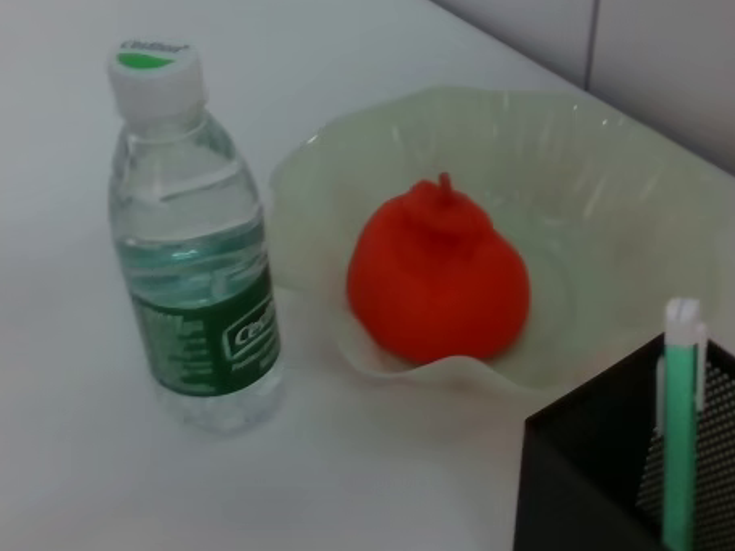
Operator: Which is further into the scene, point (286, 421) or point (518, 49)? Use a full sentence.
Robot: Given point (286, 421) and point (518, 49), the farther one from the lens is point (518, 49).
Operator: Depth to point (163, 364), please. Report lengths in mm. No need to be exact. Use a full sentence.
Robot: From the lens, point (163, 364) is about 405 mm away.
Operator: the depth at point (671, 521)? Report lengths in mm. No need to be exact. Use a full sentence.
Robot: The camera is separated from point (671, 521) by 332 mm.
Operator: does point (376, 160) sit further than 260 mm away from the lens
Write 1 for yes and 0 for no.
Robot: 1
